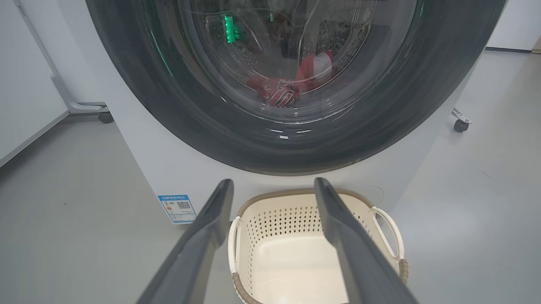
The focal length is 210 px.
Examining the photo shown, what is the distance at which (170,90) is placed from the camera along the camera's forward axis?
27.0 cm

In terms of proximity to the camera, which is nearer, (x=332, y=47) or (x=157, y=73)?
(x=157, y=73)

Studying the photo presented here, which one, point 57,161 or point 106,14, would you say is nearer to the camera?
point 106,14

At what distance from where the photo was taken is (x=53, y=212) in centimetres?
53.9

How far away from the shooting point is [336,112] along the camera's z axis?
33.3 centimetres

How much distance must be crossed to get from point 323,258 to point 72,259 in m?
0.556

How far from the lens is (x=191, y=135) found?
304 mm

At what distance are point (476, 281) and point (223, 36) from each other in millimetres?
674

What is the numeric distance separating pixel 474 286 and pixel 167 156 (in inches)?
25.79

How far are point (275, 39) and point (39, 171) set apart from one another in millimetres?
885

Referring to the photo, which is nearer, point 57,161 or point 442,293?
point 442,293

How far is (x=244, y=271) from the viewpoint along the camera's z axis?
362 millimetres

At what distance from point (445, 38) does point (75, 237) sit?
80.2 cm

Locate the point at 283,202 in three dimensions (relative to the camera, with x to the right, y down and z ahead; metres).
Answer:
(0.029, 0.113, 0.431)

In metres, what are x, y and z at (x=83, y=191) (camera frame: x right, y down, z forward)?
(-0.549, 0.128, 0.596)

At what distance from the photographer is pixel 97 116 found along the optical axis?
3.076 feet

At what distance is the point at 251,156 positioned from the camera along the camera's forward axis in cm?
32.6

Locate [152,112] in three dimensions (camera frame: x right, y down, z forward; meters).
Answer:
(-0.159, -0.049, 0.282)

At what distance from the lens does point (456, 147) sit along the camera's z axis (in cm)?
78.4

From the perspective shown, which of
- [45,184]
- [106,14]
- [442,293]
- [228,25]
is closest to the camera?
[106,14]

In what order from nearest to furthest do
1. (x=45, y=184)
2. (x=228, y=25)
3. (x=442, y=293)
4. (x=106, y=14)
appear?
(x=106, y=14)
(x=228, y=25)
(x=442, y=293)
(x=45, y=184)

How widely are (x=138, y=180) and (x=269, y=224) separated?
0.446 m

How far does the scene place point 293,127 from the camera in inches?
12.67
